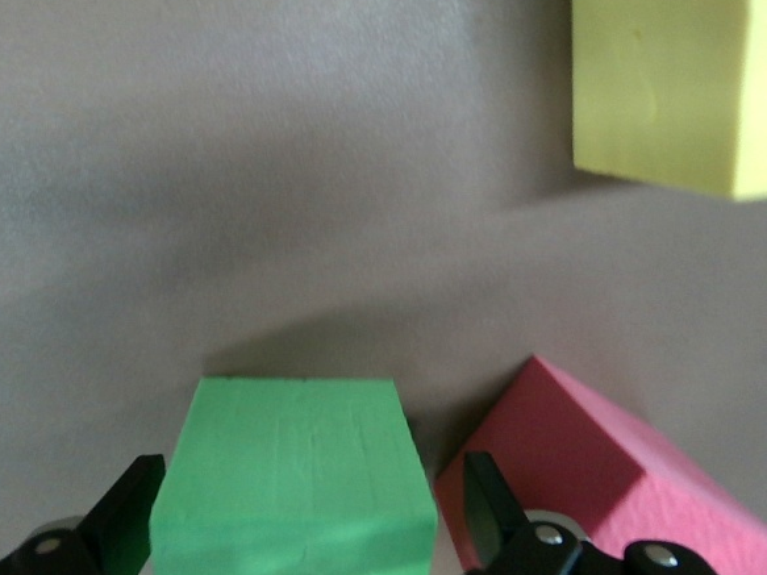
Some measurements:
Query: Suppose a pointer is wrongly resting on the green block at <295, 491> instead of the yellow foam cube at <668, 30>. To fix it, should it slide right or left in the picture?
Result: Right.
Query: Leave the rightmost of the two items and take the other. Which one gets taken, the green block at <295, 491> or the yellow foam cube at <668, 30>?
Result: The green block.
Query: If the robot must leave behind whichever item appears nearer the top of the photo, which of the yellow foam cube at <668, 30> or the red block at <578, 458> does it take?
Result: The red block.
